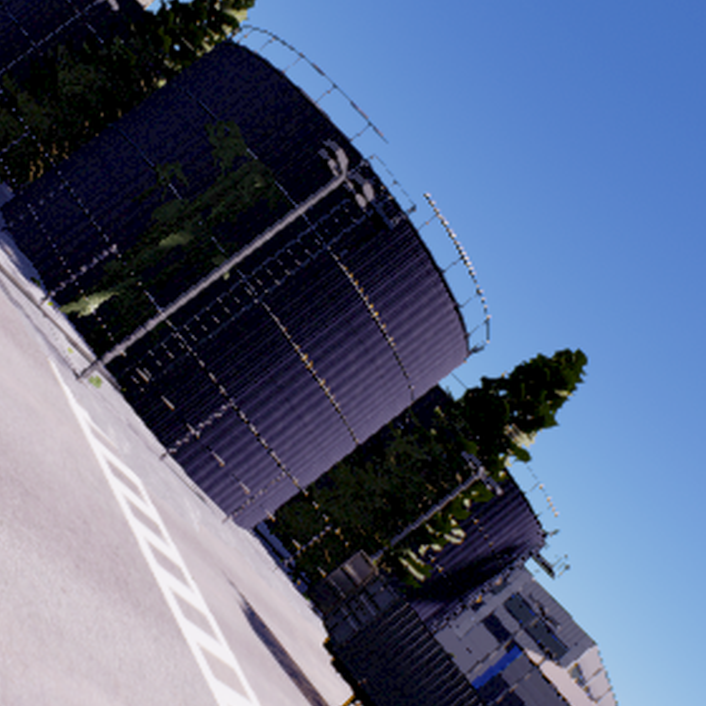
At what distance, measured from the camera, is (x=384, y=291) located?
3067 centimetres

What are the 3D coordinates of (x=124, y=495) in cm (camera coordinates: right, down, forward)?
(-547, 333, 1881)

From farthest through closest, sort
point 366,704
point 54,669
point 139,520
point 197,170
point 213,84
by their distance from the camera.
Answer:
point 213,84, point 197,170, point 366,704, point 139,520, point 54,669

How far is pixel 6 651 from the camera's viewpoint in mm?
8575

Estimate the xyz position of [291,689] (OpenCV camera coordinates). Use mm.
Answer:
(-1773, 8621, 21730)

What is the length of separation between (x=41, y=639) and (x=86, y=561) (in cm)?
355

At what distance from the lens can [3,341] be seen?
17750mm

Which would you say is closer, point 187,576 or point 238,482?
point 187,576

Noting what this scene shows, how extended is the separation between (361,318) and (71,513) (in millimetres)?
17954

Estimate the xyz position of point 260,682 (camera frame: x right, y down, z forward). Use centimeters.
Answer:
(-225, 745, 1906)

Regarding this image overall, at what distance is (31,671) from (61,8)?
43.2 metres

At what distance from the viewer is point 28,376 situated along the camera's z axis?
17.8 metres

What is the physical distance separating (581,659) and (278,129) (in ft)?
233

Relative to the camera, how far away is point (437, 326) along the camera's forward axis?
108ft

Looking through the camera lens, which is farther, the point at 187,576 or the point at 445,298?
the point at 445,298

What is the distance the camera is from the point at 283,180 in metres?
29.2

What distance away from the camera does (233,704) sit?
15646 mm

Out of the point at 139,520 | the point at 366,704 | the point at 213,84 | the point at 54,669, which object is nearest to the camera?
the point at 54,669

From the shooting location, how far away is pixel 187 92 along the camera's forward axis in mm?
31561

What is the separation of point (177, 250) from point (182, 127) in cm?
542

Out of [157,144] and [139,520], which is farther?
[157,144]

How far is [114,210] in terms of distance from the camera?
1148 inches

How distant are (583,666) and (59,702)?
8603 cm
